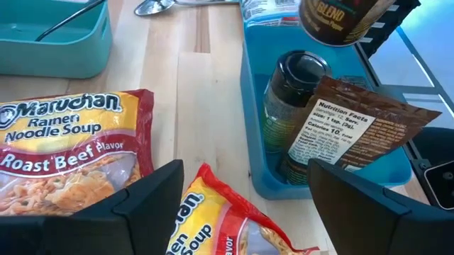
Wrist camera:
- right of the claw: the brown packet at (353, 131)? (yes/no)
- yes
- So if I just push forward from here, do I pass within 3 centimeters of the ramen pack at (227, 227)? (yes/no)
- no
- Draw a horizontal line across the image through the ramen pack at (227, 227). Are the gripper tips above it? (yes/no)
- yes
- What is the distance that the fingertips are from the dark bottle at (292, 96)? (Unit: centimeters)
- 9.1 centimeters
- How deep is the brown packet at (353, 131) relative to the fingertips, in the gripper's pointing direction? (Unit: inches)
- 2.4 inches
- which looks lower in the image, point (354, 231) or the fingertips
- point (354, 231)
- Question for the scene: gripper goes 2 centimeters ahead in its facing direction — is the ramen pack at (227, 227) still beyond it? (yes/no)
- yes
